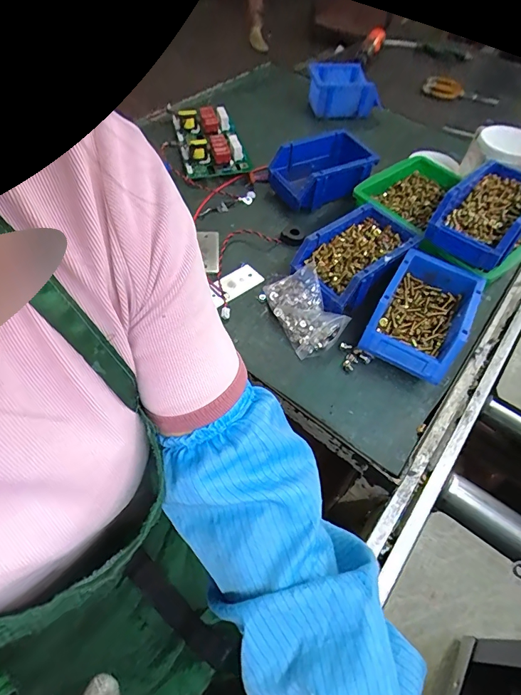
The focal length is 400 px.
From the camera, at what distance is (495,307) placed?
0.61 meters

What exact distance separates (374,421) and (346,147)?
49.3cm

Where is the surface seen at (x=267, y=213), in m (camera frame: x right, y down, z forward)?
(0.013, -0.225, 0.668)

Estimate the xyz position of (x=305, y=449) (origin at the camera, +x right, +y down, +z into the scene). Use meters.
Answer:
(0.033, 0.075, 0.291)

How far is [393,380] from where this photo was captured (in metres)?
0.51

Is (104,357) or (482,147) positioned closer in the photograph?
(104,357)

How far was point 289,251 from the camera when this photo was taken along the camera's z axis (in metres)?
0.62

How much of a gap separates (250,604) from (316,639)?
0.04 metres

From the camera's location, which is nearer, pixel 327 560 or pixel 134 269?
pixel 134 269

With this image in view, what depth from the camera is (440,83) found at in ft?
3.05

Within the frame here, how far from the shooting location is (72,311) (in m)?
0.19

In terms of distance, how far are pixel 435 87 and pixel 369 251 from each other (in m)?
0.67

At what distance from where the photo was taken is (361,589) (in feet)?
0.80

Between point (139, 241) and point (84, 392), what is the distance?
0.276ft

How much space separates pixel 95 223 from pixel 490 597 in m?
0.48

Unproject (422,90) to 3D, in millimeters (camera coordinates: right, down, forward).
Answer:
(404, -640, 990)

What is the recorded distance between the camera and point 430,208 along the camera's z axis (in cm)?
63.7

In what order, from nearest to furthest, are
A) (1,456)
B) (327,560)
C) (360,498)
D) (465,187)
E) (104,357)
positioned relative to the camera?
(1,456) → (104,357) → (327,560) → (360,498) → (465,187)

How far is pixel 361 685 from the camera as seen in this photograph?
21.1 centimetres

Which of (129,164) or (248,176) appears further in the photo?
(248,176)

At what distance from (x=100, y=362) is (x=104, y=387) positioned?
0.02 m

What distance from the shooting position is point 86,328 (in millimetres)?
199

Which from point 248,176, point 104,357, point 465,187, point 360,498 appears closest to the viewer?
point 104,357
